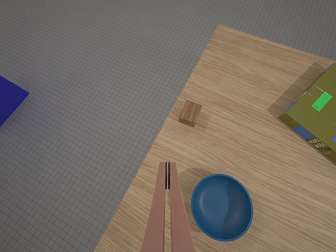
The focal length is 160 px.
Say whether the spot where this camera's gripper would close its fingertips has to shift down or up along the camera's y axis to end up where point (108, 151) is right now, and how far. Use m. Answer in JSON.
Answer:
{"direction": "down", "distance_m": 0.117}

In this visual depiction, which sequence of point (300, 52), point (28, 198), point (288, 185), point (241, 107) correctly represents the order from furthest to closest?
point (28, 198), point (300, 52), point (241, 107), point (288, 185)

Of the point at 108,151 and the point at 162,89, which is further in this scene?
the point at 162,89

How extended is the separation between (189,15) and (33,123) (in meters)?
1.43

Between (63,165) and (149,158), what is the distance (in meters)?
0.90

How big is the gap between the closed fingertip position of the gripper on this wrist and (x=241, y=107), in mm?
266

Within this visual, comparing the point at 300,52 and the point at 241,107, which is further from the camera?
the point at 300,52

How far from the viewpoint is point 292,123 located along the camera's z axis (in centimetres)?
31.8

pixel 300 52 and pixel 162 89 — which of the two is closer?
pixel 300 52

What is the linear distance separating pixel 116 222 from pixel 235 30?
20.54 inches

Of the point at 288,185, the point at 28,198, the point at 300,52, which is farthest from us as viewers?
the point at 28,198

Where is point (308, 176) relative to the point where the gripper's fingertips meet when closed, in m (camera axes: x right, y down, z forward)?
(0.263, 0.053, 0.146)

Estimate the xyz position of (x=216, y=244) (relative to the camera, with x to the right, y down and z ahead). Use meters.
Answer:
(0.082, 0.200, 0.270)

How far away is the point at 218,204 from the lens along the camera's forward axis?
285mm

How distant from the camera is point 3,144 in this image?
1.03 m

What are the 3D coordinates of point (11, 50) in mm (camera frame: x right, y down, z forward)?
(-1266, -615, 1294)

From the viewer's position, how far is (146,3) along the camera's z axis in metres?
1.40

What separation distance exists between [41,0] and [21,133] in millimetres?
1293

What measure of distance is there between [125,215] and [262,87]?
0.39 m

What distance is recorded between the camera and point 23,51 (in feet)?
4.21

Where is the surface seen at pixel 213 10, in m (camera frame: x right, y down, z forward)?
(0.380, -0.963, 1.334)

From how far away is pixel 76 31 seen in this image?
1328 mm

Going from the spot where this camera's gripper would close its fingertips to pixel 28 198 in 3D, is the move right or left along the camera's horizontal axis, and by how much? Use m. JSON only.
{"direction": "left", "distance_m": 0.800}

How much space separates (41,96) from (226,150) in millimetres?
1333

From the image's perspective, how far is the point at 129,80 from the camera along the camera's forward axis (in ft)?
3.76

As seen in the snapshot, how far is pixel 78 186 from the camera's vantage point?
925mm

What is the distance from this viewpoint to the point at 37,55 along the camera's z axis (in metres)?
1.26
